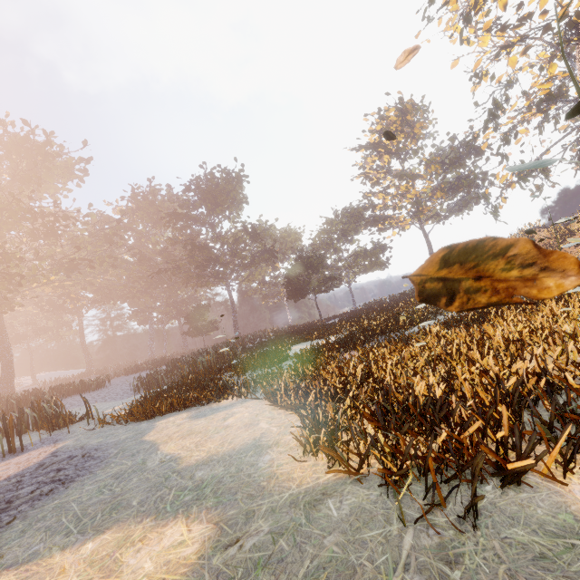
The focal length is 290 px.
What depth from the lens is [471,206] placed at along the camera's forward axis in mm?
48781

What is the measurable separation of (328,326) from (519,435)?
59.6 feet

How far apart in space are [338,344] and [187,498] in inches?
327

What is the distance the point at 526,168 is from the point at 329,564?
3.09 m

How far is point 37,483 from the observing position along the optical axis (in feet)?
16.9

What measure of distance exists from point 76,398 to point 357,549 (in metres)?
28.0

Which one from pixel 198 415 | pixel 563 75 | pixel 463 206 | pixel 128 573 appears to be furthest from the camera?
pixel 463 206

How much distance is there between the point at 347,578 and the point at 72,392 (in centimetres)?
3124

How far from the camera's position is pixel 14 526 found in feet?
12.3

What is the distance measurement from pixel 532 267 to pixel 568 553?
200 cm

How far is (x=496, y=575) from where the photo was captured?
1581mm

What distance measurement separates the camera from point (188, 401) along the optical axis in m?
8.23

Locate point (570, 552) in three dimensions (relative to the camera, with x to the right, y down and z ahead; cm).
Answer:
(155, 145, 160)

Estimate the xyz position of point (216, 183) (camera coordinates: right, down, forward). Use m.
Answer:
(-11.19, -16.13, 43.94)

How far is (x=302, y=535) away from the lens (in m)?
2.25

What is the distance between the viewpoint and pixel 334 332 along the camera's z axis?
674 inches

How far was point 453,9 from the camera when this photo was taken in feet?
74.1

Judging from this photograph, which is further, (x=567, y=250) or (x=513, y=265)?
(x=567, y=250)

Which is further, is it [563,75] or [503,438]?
[563,75]

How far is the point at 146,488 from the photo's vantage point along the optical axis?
12.4 ft

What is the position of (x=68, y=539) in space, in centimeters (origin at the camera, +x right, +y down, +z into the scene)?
(-235, 265, 308)

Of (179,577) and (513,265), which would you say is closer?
(513,265)

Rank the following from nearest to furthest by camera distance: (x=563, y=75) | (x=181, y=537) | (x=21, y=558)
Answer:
(x=181, y=537), (x=21, y=558), (x=563, y=75)
